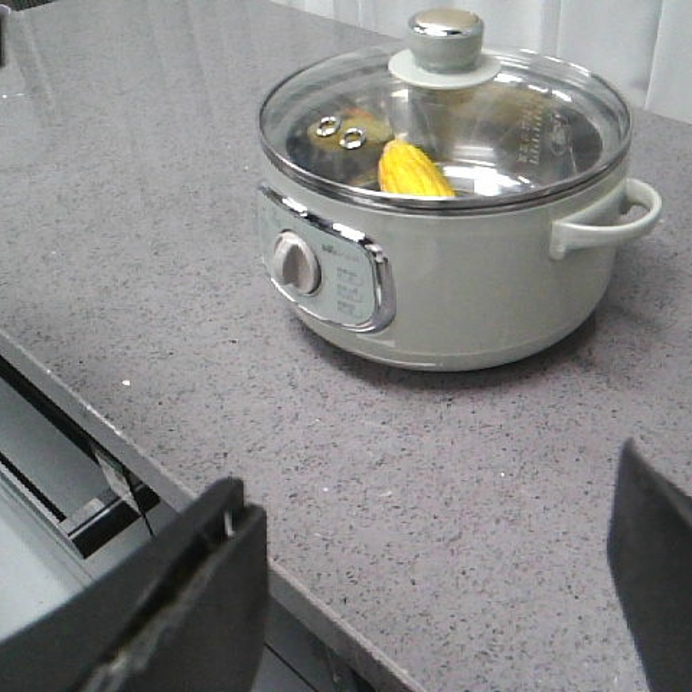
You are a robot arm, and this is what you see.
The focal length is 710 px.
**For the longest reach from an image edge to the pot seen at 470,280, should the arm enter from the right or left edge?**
left

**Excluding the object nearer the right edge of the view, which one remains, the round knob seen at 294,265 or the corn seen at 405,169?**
the round knob

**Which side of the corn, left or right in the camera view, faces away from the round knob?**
right

